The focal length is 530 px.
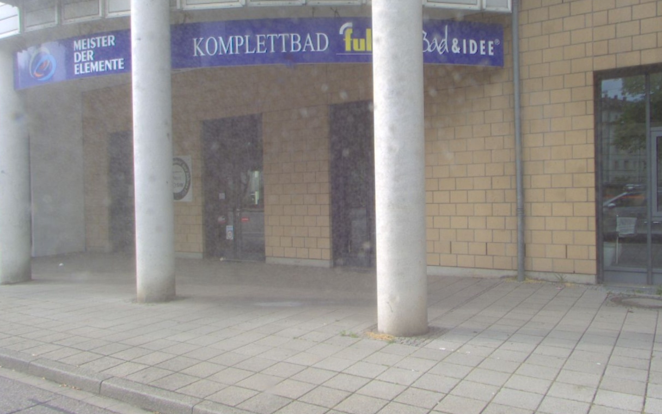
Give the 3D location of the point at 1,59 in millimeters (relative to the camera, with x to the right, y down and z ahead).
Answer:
(-5559, -2397, 9191)

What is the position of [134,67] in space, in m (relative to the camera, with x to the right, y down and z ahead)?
(-2.68, -1.83, 7.37)

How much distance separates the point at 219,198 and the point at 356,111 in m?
3.74

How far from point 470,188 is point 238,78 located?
18.1 ft

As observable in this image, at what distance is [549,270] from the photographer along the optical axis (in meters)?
7.90

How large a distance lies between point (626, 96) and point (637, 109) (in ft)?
5.89

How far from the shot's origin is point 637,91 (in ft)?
29.2

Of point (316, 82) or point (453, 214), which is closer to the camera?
point (453, 214)

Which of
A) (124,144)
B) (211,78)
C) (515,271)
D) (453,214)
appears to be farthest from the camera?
(124,144)

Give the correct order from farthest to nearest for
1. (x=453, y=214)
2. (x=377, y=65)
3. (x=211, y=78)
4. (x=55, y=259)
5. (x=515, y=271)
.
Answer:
(x=55, y=259) > (x=211, y=78) > (x=453, y=214) > (x=515, y=271) > (x=377, y=65)

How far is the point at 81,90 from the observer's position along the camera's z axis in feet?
46.4

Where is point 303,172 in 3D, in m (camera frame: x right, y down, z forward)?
(-0.53, -0.65, 10.41)

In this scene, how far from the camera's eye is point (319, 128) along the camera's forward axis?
399 inches

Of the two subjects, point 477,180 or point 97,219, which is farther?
point 97,219

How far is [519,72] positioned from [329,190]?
3.95 meters

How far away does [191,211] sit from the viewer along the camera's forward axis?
1217 centimetres

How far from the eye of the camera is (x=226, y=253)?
1214 centimetres

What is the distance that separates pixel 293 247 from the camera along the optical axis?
10.5 metres

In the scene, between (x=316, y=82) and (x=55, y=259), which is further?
(x=55, y=259)

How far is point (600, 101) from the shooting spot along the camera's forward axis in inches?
306

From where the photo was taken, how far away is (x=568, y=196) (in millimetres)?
7721

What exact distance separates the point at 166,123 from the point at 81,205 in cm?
838

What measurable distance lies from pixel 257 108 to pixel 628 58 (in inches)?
266
